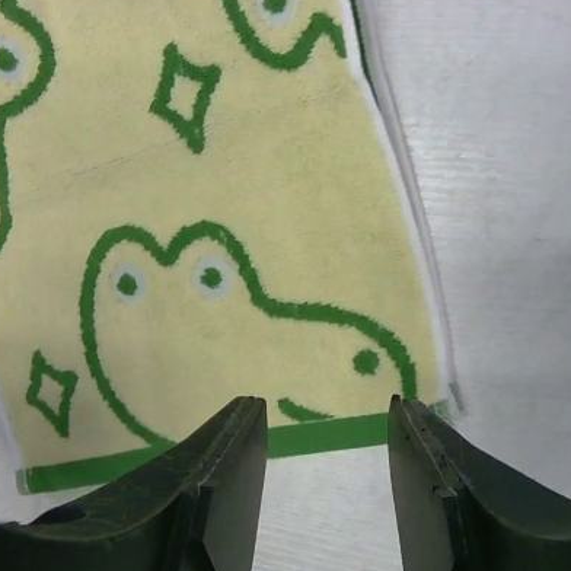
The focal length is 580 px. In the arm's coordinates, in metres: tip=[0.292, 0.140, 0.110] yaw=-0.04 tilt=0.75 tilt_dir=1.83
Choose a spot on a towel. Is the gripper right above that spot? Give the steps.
Towel: pixel (150, 175)
Going straight down, the gripper lands at: (384, 334)
Offset right in the picture ≈ -0.114 m
Offset up in the picture ≈ 0.071 m
Picture right, in the arm's axes = (cos(yaw), sin(yaw)) = (cos(-0.04), sin(-0.04)) = (0.999, -0.040)
Picture up, in the arm's axes = (-sin(yaw), cos(yaw)) = (0.040, 0.999)
Move = offset right × picture right + offset up × picture up = -0.114 × (0.999, -0.040) + 0.071 × (0.040, 0.999) = (-0.111, 0.075) m
New position = tip + move = (0.292, 0.140) + (-0.111, 0.075) = (0.181, 0.215) m
Distance to move = √((-0.111)² + 0.075²) = 0.134 m
Lined up (within 0.02 m)? 0.134 ≥ 0.02, so no
